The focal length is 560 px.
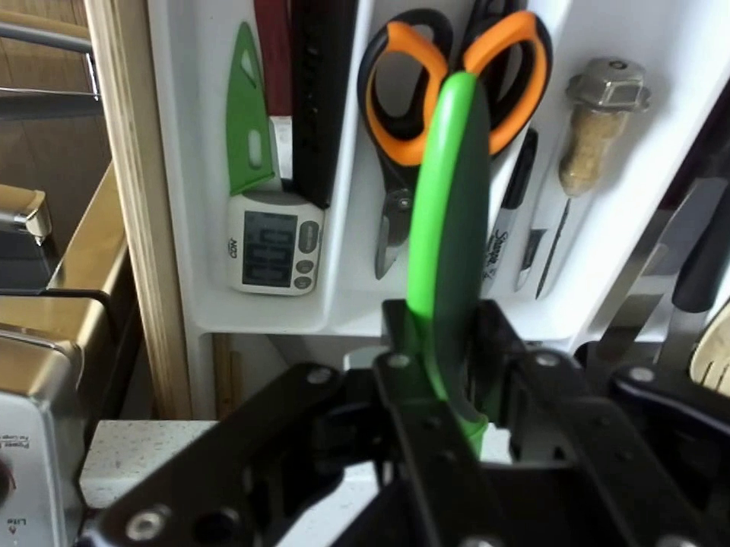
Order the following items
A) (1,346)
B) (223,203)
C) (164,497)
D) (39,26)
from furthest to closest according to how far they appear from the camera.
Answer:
(39,26) → (223,203) → (1,346) → (164,497)

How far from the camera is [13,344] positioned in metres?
0.259

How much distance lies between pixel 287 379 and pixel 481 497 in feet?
0.170

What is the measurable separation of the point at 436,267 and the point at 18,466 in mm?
229

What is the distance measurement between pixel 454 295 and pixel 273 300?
0.257 m

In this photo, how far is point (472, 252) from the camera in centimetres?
15.2

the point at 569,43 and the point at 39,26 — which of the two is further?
the point at 39,26

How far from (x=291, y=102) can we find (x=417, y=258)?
19.3cm

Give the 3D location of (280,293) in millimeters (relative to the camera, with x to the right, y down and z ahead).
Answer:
(-60, 14, 392)

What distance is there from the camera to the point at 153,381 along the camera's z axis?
0.338 meters

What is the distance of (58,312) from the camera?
303 mm

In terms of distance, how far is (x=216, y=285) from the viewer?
1.255ft

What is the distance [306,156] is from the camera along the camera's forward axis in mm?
322

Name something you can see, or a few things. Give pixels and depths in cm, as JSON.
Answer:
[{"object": "black knife", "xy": [445, 228], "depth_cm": 14.3}, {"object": "marker", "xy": [515, 182], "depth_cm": 34.9}, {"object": "white timer", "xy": [276, 282], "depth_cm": 38.5}, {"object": "utensil tray", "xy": [253, 316], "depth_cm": 38.2}, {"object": "wooden-handled pick", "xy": [588, 153], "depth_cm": 32.9}]

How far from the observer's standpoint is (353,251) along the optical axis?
15.09 inches

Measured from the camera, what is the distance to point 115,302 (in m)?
0.333

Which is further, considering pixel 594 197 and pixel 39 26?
pixel 39 26

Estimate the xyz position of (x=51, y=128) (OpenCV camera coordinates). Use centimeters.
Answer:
(-30.9, -14.3, 53.3)
